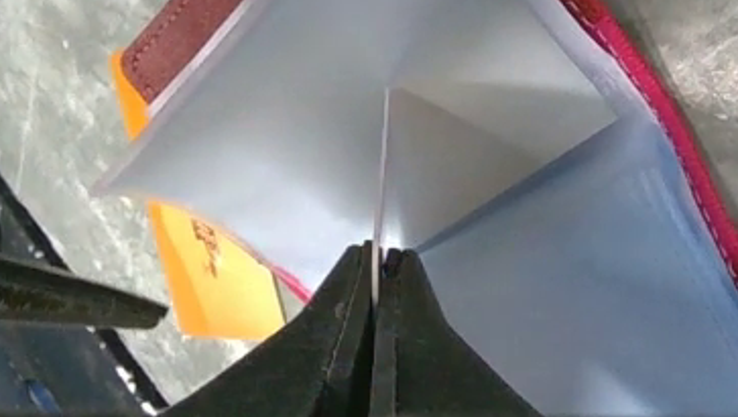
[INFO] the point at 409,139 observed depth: 6.4 inches
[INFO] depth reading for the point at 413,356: 3.7 inches
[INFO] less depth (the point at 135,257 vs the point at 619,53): The point at 619,53
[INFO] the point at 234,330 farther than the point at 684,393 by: 4.1 inches
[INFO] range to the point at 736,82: 5.1 inches
